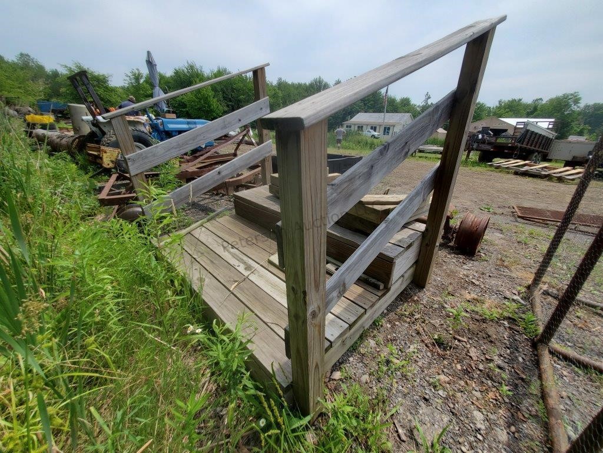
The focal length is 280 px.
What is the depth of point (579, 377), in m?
1.412
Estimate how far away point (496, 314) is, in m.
1.768
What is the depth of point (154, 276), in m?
1.527
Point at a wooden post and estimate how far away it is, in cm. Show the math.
Location: (305, 255)
Edges: (302, 131), (307, 412)
Size in the image = √((307 − 302)² + (412 − 131)²) = 281 px
Actual size ≈ 93.3 cm
Distance = focal length × actual size / size in the image = 280 × 93.3 / 281 = 93.0 cm
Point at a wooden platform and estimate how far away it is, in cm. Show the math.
Location: (262, 293)
Edges: (172, 249), (357, 336)
Size in the image = √((357 − 172)² + (336 − 249)²) = 204 px
Actual size ≈ 120.5 cm
Distance = focal length × actual size / size in the image = 280 × 120.5 / 204 = 165.4 cm
